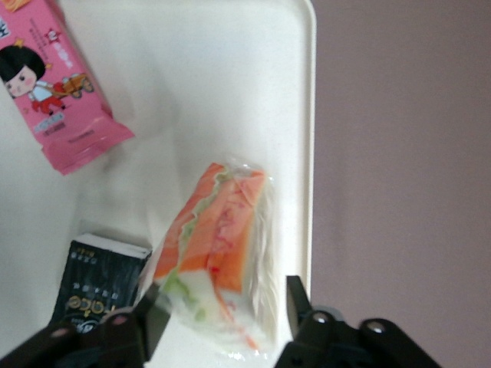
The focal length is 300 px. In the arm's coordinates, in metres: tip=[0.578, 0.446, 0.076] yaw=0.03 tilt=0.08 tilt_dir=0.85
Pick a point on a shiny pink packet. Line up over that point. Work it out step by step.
Shiny pink packet: pixel (57, 83)
Going straight down, the gripper lands at: (230, 285)
Error right in the image ≈ -0.106 m
Error up in the image ≈ 0.117 m
Image right, in the arm's axes = (cos(yaw), sin(yaw)) = (cos(0.03), sin(0.03)) = (1.000, 0.030)
Image up, in the arm's axes = (-sin(yaw), cos(yaw)) = (-0.030, 1.000)
Move = error right × image right + error up × image up = -0.106 × (1.000, 0.030) + 0.117 × (-0.030, 1.000) = (-0.110, 0.114) m
New position = tip + move = (0.578, 0.446) + (-0.110, 0.114) = (0.468, 0.560) m
Length of the move = √((-0.110)² + 0.114²) = 0.158 m
Lined up before moving (within 0.02 m)? 0.158 ≥ 0.02, so no
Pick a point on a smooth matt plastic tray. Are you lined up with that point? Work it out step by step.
Smooth matt plastic tray: pixel (294, 92)
Going straight down, the gripper lands at: (230, 285)
Error right in the image ≈ 0.052 m
Error up in the image ≈ 0.119 m
Image right, in the arm's axes = (cos(yaw), sin(yaw)) = (cos(0.03), sin(0.03)) = (1.000, 0.030)
Image up, in the arm's axes = (-sin(yaw), cos(yaw)) = (-0.030, 1.000)
Move = error right × image right + error up × image up = 0.052 × (1.000, 0.030) + 0.119 × (-0.030, 1.000) = (0.048, 0.121) m
New position = tip + move = (0.578, 0.446) + (0.048, 0.121) = (0.626, 0.567) m
Length of the move = √(0.048² + 0.121²) = 0.130 m
Lined up (within 0.02 m)? 0.130 ≥ 0.02, so no
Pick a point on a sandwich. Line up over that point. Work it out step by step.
Sandwich: pixel (219, 252)
Going straight down, the gripper lands at: (230, 285)
Error right in the image ≈ -0.003 m
Error up in the image ≈ 0.025 m
Image right, in the arm's axes = (cos(yaw), sin(yaw)) = (cos(0.03), sin(0.03)) = (1.000, 0.030)
Image up, in the arm's axes = (-sin(yaw), cos(yaw)) = (-0.030, 1.000)
Move = error right × image right + error up × image up = -0.003 × (1.000, 0.030) + 0.025 × (-0.030, 1.000) = (-0.004, 0.025) m
New position = tip + move = (0.578, 0.446) + (-0.004, 0.025) = (0.574, 0.471) m
Length of the move = √((-0.004)² + 0.025²) = 0.025 m
Lined up before moving (within 0.02 m)? 0.025 ≥ 0.02, so no
